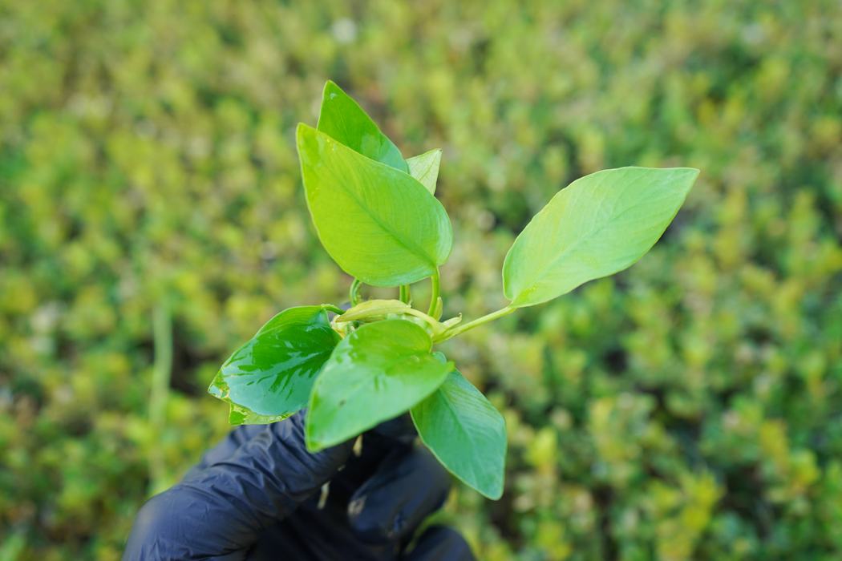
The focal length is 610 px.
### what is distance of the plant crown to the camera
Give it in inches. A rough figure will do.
5in

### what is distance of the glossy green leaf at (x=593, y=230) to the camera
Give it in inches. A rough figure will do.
5in

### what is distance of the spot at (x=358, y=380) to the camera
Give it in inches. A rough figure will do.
4in

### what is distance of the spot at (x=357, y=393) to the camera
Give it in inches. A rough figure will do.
4in

